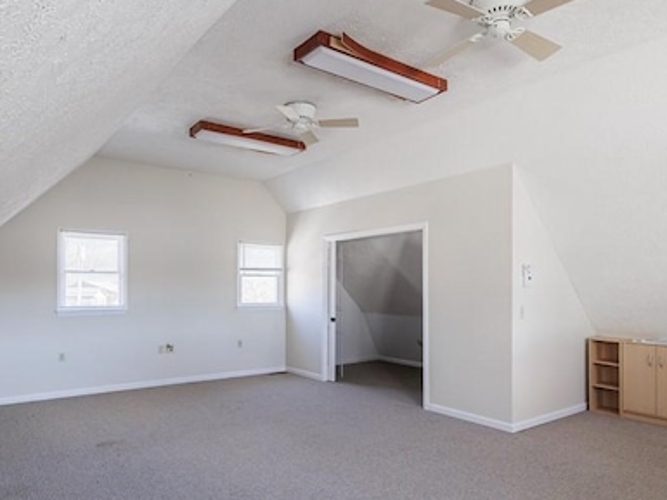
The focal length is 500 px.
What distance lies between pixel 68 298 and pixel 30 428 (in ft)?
5.89

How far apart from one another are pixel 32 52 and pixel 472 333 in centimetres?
447

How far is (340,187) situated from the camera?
630cm

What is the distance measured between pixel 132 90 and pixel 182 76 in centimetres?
141

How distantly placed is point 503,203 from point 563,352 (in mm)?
1731

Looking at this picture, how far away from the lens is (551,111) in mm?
4044

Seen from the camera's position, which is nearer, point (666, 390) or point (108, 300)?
point (666, 390)

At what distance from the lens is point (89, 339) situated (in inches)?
227

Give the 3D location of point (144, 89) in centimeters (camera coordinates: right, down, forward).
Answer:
(-102, -85, 269)

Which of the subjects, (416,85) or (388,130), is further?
(388,130)

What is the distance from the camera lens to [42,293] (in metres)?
5.51

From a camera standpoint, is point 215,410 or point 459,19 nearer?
point 459,19

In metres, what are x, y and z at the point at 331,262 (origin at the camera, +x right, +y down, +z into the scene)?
(-0.04, 0.18, 6.78)

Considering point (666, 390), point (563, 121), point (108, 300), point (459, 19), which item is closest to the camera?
point (459, 19)

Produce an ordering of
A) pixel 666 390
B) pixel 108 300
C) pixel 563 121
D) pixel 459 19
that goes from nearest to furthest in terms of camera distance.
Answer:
pixel 459 19 < pixel 563 121 < pixel 666 390 < pixel 108 300

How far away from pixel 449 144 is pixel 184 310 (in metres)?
3.96

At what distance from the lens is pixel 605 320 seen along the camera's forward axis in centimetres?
540

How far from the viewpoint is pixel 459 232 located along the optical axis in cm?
500

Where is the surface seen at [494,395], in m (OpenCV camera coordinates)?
(1.47, 1.35, 4.58)

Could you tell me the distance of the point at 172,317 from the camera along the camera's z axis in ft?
21.0

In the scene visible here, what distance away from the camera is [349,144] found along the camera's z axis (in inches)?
216

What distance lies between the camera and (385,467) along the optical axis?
11.6ft

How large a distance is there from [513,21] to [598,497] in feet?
9.44
